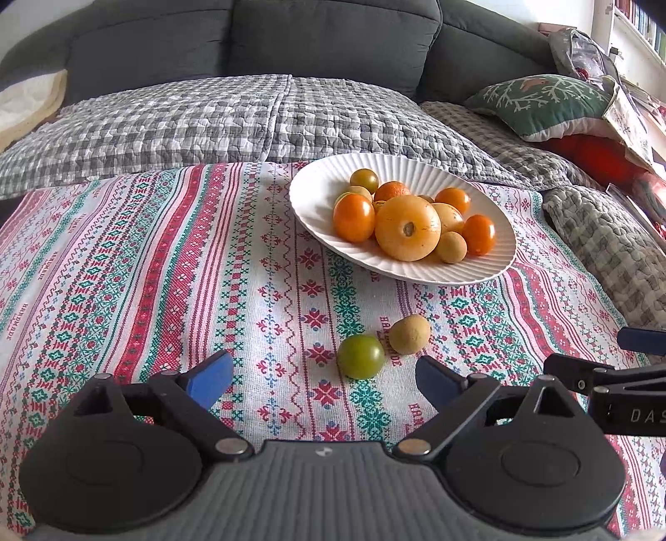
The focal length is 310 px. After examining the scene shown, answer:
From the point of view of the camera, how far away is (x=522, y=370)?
186mm

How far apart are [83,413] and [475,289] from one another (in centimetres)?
26.5

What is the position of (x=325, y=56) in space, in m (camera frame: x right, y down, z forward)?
(0.005, -0.607, 0.663)

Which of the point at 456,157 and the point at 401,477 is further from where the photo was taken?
the point at 456,157

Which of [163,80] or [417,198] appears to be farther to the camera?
[163,80]

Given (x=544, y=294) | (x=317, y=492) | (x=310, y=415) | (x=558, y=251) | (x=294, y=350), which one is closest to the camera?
(x=317, y=492)

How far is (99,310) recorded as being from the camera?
0.187m

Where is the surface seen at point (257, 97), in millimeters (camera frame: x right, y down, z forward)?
(-100, -282, 397)

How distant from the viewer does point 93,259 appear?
0.740 ft

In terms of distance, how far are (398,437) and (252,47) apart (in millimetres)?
921

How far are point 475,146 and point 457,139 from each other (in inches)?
1.31

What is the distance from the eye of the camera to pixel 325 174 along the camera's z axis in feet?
0.977

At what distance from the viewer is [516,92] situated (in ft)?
1.519

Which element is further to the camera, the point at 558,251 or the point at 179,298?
the point at 558,251

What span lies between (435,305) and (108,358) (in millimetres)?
238

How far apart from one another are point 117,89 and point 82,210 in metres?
0.677

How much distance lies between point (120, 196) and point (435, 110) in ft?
2.460

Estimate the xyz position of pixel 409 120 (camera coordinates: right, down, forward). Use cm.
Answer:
(13.3, -25.5, 42.2)

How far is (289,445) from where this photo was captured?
0.062 metres

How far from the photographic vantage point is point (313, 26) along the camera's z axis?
61.6cm

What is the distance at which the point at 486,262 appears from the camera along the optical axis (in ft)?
0.743

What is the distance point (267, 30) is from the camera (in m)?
0.624

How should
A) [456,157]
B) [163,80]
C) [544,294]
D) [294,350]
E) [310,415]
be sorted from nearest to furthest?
1. [310,415]
2. [294,350]
3. [544,294]
4. [456,157]
5. [163,80]
